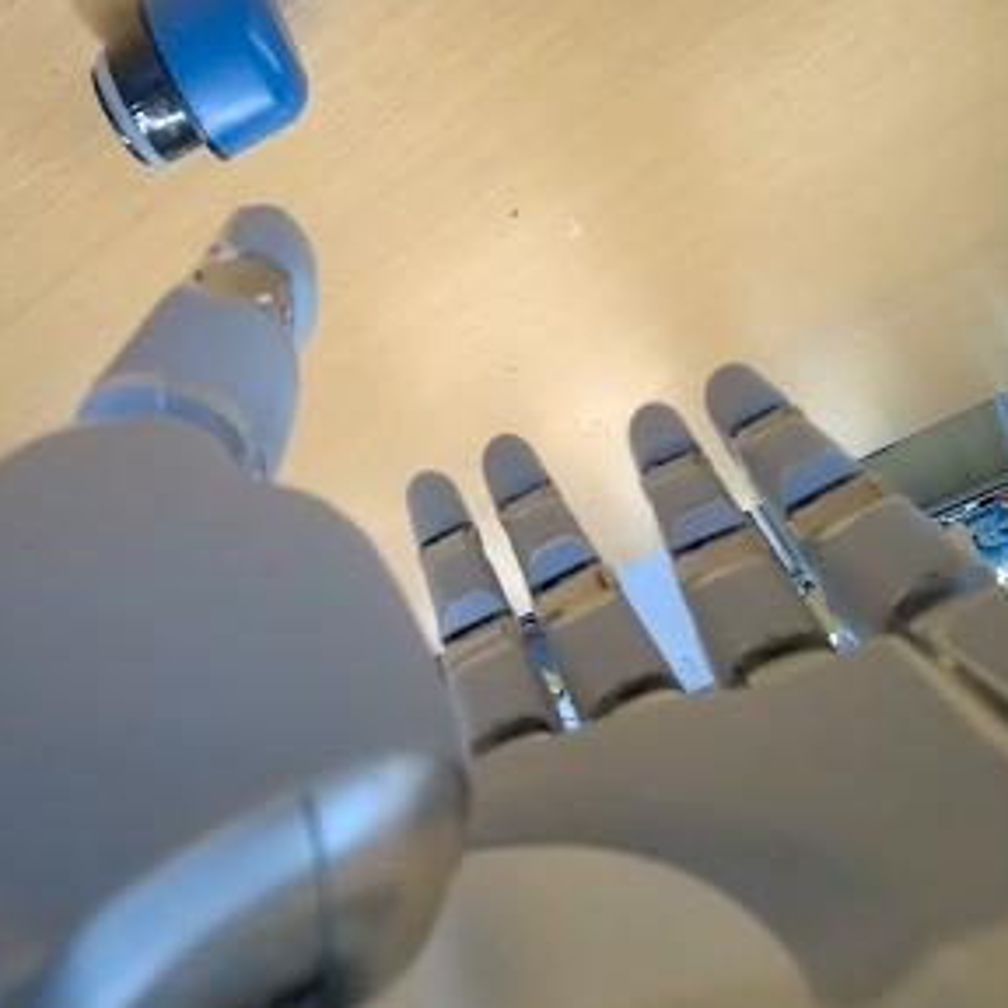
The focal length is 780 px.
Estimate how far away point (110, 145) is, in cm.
26.0
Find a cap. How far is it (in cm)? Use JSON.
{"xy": [194, 64], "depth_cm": 21.0}
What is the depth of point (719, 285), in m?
0.534
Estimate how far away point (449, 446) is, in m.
0.635
